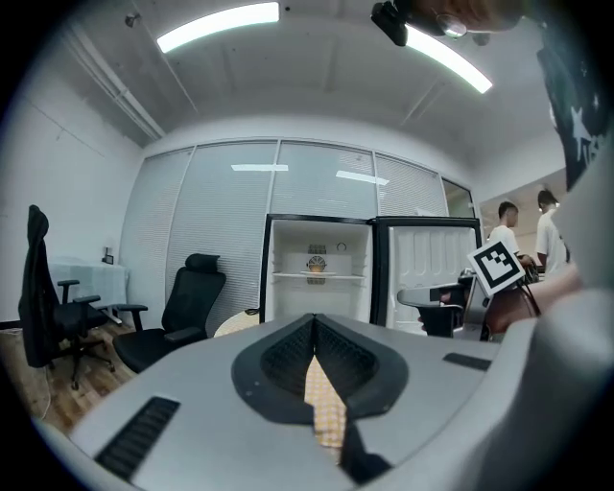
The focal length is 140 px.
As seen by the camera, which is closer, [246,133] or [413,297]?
[413,297]

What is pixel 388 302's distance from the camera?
419 millimetres

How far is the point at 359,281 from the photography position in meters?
0.58

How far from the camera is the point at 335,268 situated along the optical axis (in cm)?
69.8

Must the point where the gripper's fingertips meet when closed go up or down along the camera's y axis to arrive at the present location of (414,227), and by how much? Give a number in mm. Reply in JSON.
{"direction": "up", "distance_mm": 112}

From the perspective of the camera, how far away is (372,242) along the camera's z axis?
50.6 centimetres

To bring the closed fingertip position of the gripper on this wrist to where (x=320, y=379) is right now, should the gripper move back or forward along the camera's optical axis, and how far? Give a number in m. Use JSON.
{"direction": "forward", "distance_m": 0.200}

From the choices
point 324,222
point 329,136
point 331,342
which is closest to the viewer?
point 331,342

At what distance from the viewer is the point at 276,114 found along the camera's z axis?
1.46 metres

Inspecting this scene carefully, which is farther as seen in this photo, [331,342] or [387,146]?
[387,146]

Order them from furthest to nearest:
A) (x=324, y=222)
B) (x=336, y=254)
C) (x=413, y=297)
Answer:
(x=336, y=254) → (x=324, y=222) → (x=413, y=297)

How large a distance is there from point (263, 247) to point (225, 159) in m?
1.49

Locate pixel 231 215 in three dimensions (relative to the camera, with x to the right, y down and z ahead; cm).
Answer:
(-73.2, -28.1, 126.5)

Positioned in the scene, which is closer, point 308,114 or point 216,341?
point 216,341

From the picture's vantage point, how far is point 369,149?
1472 mm

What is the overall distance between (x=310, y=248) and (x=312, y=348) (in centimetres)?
61.3

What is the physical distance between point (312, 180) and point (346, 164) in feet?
1.48

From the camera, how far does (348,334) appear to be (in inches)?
2.99

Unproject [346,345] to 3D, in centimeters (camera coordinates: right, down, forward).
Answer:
(2.1, 5.8, 7.1)

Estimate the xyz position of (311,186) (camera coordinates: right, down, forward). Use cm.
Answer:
(2.3, -57.5, 136.6)

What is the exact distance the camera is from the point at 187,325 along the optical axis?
80.0 centimetres

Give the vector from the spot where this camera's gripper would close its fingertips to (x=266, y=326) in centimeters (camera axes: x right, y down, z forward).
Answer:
(-3.7, 0.2, -2.2)

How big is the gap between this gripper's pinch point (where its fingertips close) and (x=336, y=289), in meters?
0.61

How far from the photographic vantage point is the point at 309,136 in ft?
4.72

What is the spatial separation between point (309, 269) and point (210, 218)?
1.17m

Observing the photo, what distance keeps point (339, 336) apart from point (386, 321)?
0.45 m

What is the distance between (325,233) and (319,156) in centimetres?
120.0
